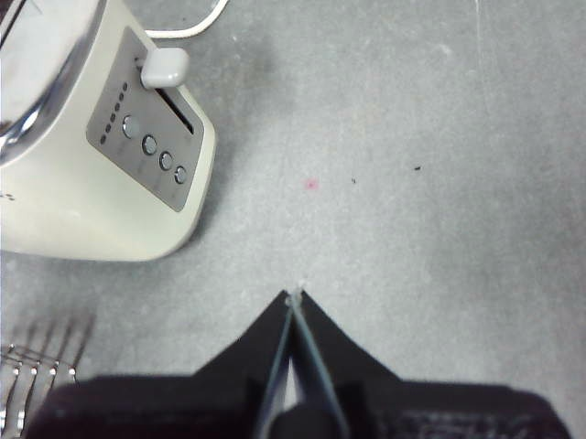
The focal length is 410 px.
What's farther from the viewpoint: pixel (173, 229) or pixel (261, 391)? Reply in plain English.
I think pixel (173, 229).
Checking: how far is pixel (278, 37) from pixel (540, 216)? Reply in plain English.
Approximately 12 in.
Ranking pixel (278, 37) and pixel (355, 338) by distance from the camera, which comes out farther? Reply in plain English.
That would be pixel (278, 37).
